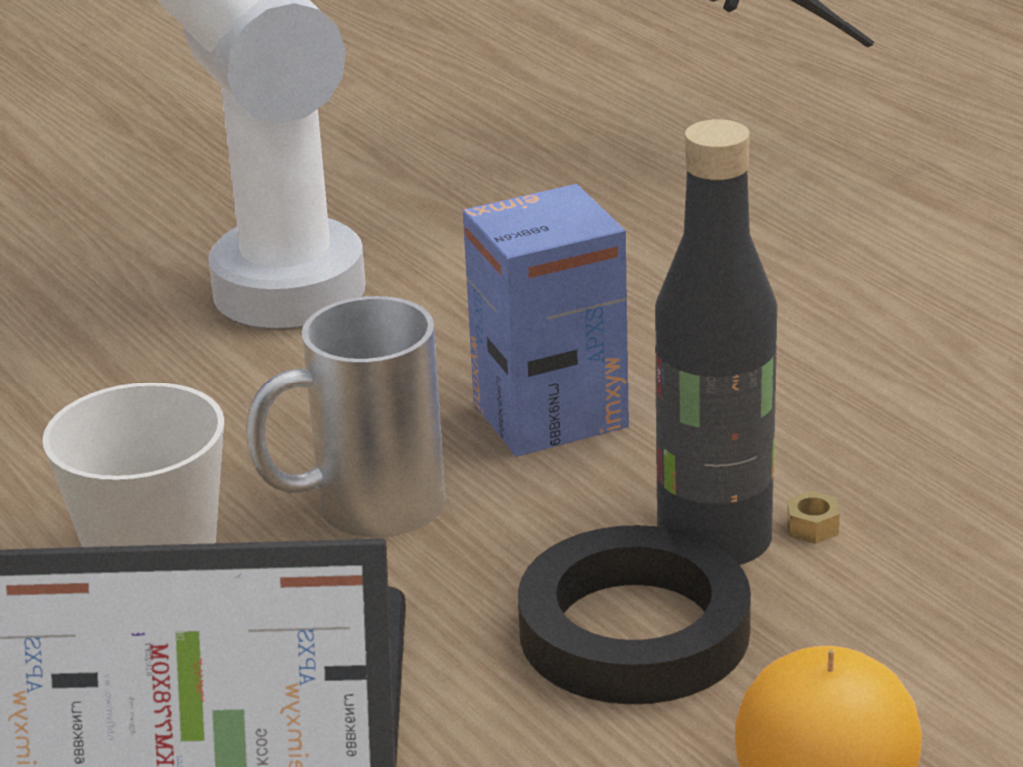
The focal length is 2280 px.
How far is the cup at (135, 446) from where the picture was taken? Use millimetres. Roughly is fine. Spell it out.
one thousand one hundred ninety-eight millimetres
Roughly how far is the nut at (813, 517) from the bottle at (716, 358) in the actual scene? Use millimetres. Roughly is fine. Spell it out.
one hundred twenty-six millimetres
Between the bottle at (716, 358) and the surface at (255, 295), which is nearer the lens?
the bottle at (716, 358)
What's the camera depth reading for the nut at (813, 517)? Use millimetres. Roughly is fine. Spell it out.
one thousand one hundred eighty millimetres
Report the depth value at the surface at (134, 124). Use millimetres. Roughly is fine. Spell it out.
one thousand six hundred sixty-seven millimetres
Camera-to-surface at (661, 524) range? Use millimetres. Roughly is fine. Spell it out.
one thousand one hundred seventy-nine millimetres
